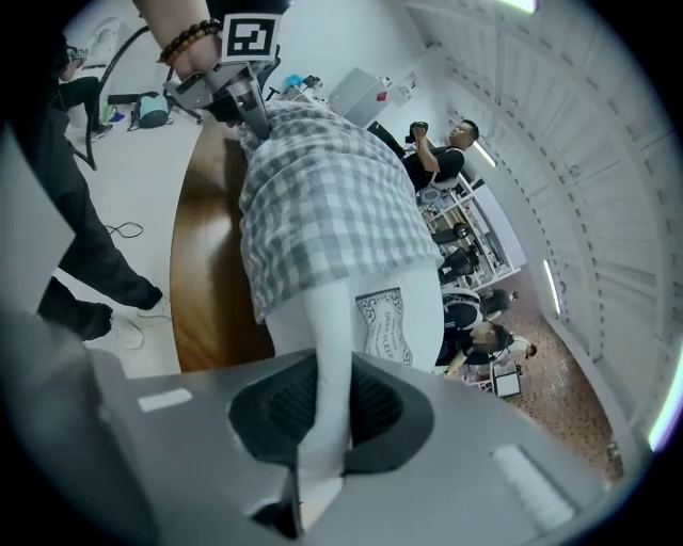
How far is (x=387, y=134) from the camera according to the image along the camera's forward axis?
137.9 centimetres

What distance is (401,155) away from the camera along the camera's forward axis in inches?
65.40

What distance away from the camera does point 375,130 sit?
1417 millimetres

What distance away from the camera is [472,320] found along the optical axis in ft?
3.52

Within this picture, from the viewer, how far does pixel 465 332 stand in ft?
3.69

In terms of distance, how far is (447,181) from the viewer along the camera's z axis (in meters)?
1.12

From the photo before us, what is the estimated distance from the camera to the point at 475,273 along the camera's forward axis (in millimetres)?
2795

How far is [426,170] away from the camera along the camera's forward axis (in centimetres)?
106.4
